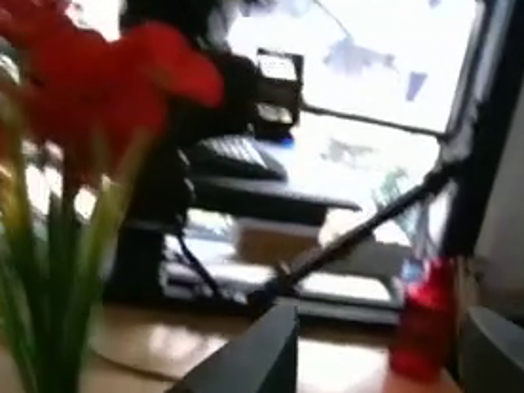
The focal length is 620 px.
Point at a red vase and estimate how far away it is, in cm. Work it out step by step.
Position in the image: (422, 344)
Endpoints: (412, 379), (447, 258)
Span in pixels = √((447 - 412)² + (379 - 258)²) = 126 px
Actual span ≈ 13.3 cm
Depth = focal length × actual span / span in pixels = 620 × 13.3 / 126 = 65.4 cm
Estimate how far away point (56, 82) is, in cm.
23.4
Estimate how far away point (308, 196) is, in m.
1.054
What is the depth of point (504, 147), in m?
0.680
